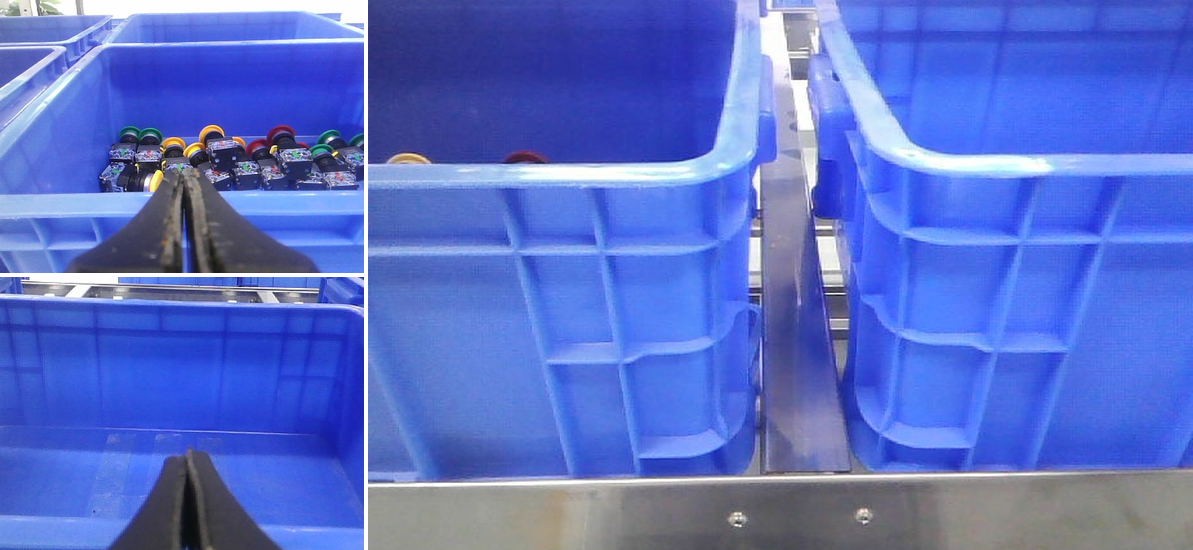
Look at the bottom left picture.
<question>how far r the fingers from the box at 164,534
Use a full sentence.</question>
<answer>Distance from the claw tips to the box at 164,534 is estimated at 1.6 inches.</answer>
